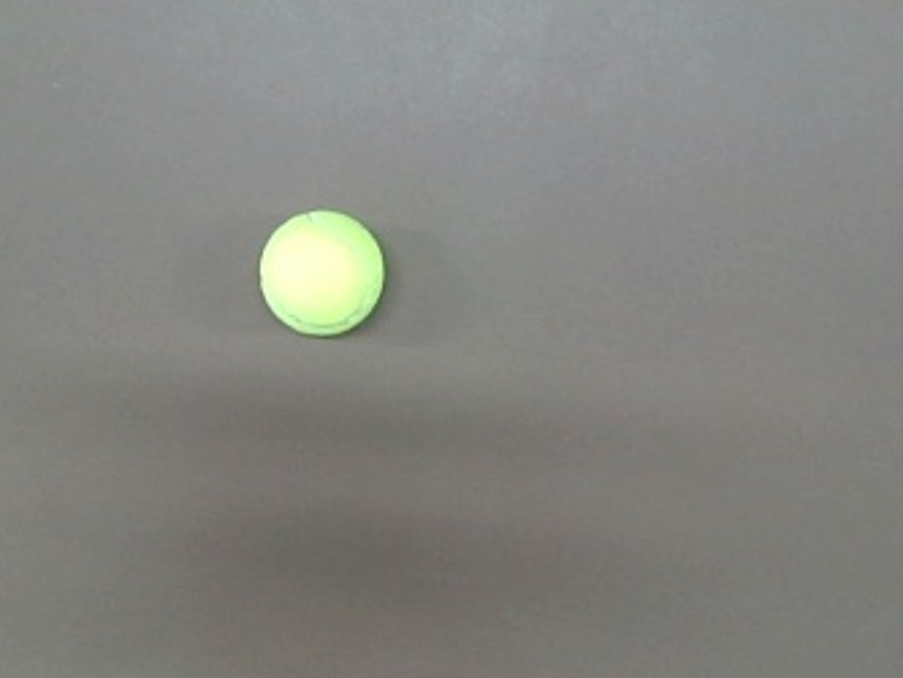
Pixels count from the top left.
the yellow-green tennis ball real width: 6 cm
